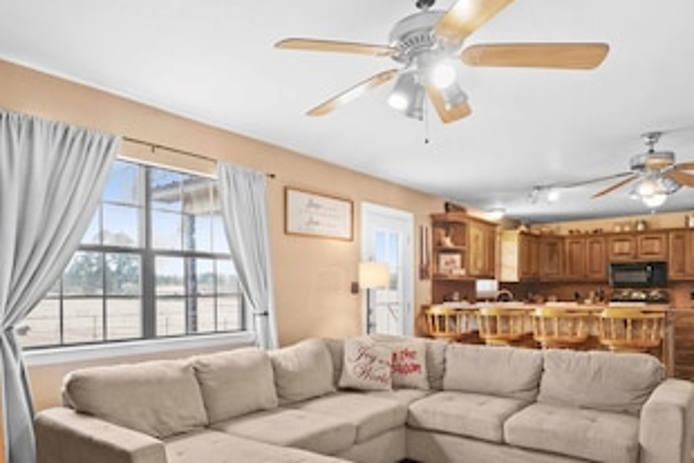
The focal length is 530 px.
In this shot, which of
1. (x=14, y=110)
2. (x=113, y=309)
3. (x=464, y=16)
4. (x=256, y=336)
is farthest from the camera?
(x=256, y=336)

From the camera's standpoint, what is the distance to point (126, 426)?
97.2 inches

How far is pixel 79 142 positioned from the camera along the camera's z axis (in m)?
3.01

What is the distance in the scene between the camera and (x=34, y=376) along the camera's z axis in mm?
2713

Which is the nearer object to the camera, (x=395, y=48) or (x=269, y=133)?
(x=395, y=48)

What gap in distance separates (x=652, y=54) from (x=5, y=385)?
3922mm

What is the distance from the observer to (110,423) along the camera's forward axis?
2.27m

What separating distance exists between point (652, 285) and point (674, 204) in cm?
130

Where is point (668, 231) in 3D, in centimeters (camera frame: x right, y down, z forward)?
(466, 15, 894)

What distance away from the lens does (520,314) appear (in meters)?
5.79

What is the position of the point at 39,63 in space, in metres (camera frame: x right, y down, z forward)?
(-1.74, -0.91, 2.87)

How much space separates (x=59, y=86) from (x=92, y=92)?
8.4 inches

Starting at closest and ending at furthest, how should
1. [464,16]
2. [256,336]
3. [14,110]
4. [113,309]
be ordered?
[464,16] → [14,110] → [113,309] → [256,336]

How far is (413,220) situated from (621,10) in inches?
161

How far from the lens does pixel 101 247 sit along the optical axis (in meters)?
3.25

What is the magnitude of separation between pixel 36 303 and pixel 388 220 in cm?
429

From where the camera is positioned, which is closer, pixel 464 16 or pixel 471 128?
pixel 464 16

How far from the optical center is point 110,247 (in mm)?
3316

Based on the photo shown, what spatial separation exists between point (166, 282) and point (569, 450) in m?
2.80

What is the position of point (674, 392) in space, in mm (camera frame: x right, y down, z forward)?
(1843, 977, 3291)

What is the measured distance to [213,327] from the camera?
4.03 m

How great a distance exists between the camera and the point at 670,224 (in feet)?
29.7

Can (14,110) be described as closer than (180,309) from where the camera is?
Yes
